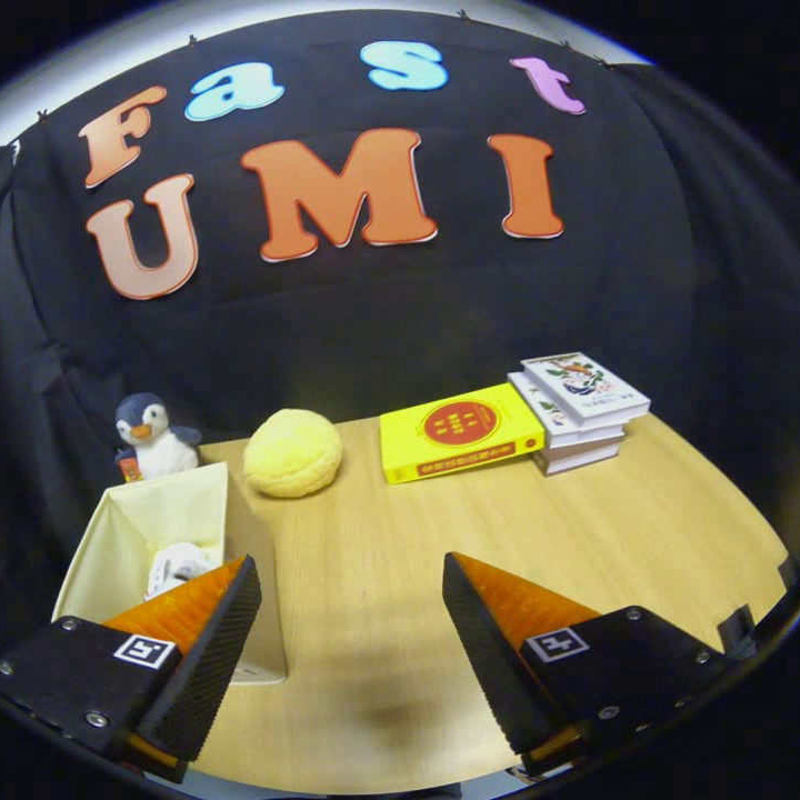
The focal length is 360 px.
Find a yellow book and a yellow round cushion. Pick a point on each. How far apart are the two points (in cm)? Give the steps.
Yellow book: at (458, 436), depth ≈ 58.3 cm
Yellow round cushion: at (292, 451), depth ≈ 55.3 cm
Offset in the image plane ≈ 26.8 cm
Depth offset = 58.3 - 55.3 = 3.0 cm
Distance = √(offset in the image plane² + depth offset²) = √(26.8² + 3.0²) = 27.0 cm
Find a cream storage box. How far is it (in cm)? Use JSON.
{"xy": [147, 533], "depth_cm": 41.9}
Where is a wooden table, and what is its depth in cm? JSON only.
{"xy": [513, 533], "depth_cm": 43.9}
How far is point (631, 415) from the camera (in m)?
0.49
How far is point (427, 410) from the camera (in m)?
0.68
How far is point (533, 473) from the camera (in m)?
0.54
